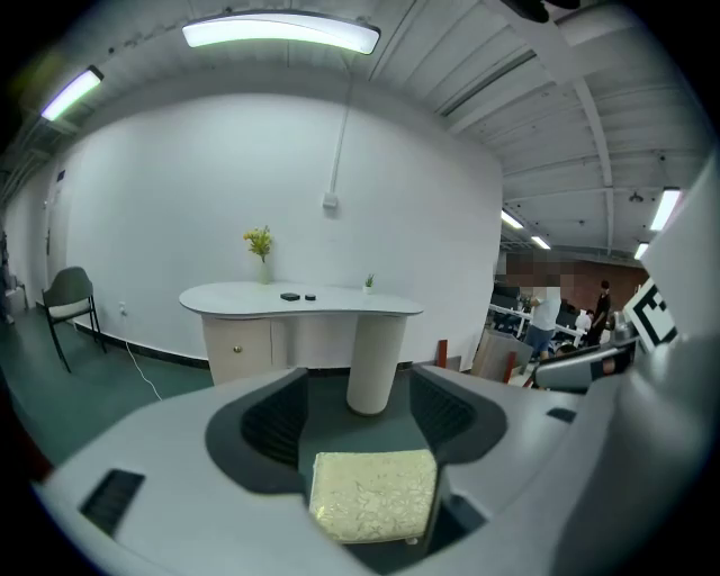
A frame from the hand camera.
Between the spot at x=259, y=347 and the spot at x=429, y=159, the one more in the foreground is the spot at x=259, y=347.
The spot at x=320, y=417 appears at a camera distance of 0.858 m.
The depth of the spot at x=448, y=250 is 1.369 m.
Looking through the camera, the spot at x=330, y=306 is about 0.687 m away.
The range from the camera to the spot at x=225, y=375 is 0.532 m.
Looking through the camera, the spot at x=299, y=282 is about 1.058 m away.
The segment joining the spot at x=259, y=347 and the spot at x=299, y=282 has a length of 0.547 m.
